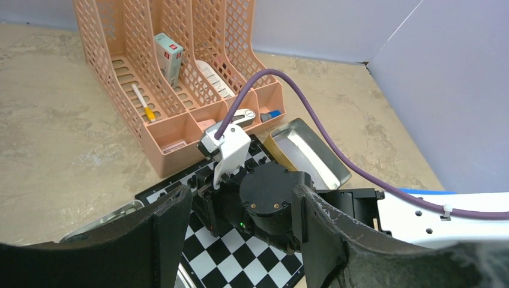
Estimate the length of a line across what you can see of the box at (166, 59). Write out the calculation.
Real span ~ 4.8 cm
Edges: (158, 61), (181, 58)
Span in pixels = sqrt((181 - 158)**2 + (61 - 58)**2) = 23 px
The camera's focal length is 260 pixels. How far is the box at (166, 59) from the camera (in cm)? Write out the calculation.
Distance from the camera = focal length * real span / span in pixels = 260 * 4.8 / 23 = 54.3 cm
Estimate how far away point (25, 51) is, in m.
0.517
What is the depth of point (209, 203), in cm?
32.7
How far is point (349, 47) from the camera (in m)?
0.931
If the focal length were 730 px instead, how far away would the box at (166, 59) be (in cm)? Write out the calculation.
Distance from the camera = focal length * real span / span in pixels = 730 * 4.8 / 23 = 152.3 cm
